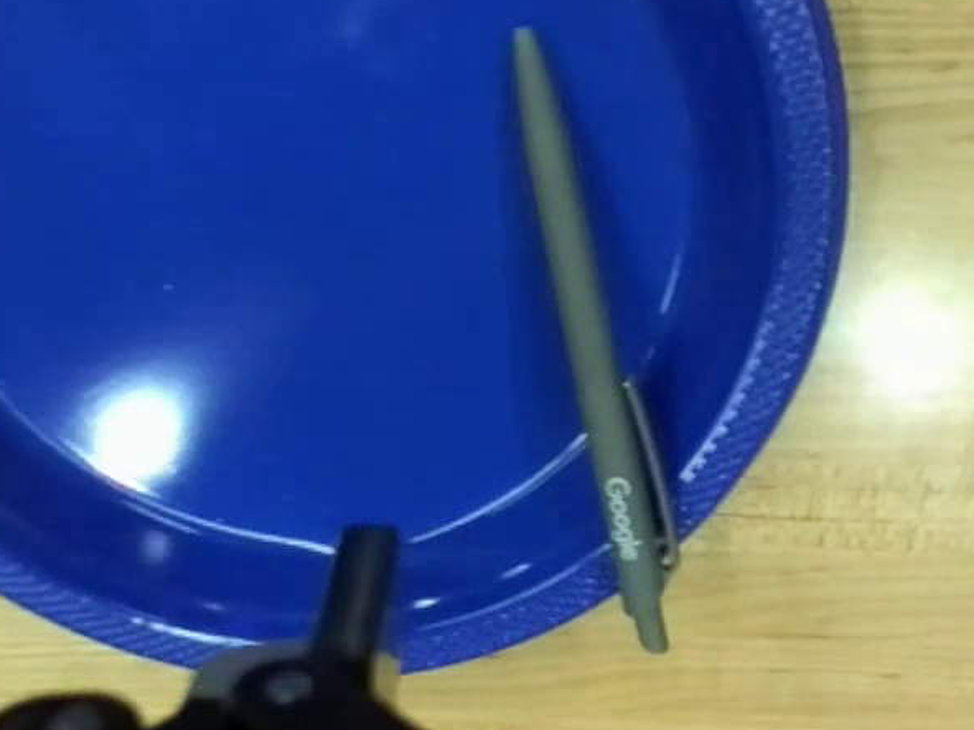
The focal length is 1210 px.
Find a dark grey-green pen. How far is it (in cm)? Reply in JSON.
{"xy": [577, 304], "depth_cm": 25.8}
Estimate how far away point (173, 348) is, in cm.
27.6
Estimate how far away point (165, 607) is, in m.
0.28
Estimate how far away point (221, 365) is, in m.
0.28
